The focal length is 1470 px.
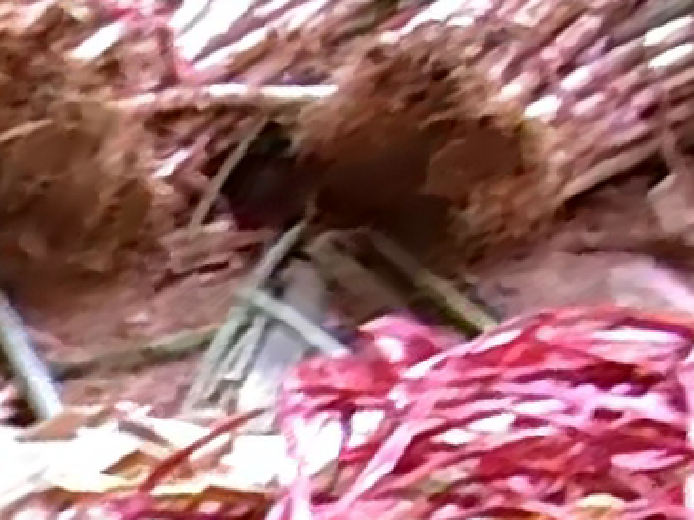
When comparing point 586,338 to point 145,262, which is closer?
point 586,338

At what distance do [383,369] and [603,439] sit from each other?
150 millimetres

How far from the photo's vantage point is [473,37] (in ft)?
3.786

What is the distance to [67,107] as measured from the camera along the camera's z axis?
1142mm

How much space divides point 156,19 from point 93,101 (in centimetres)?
10.3

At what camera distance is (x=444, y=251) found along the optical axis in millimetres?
1150

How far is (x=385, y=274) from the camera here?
3.720ft

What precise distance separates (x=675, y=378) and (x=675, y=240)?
46.2cm

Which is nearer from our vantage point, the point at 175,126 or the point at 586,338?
the point at 586,338

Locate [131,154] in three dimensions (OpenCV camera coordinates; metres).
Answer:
(-0.171, -0.084, 1.172)

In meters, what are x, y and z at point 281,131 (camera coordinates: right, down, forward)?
(-0.056, -0.110, 1.262)

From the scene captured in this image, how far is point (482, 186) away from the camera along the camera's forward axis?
1.124 meters

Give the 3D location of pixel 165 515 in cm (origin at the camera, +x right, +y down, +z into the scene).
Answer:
(-8.9, 12.5, 72.2)

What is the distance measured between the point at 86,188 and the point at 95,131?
0.160 ft

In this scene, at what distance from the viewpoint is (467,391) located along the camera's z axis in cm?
75.4

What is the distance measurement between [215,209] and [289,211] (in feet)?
0.203

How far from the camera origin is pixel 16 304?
3.840 feet

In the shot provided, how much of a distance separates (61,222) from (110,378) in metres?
0.179

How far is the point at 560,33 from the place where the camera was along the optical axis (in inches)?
46.41

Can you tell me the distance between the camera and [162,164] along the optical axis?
1184mm
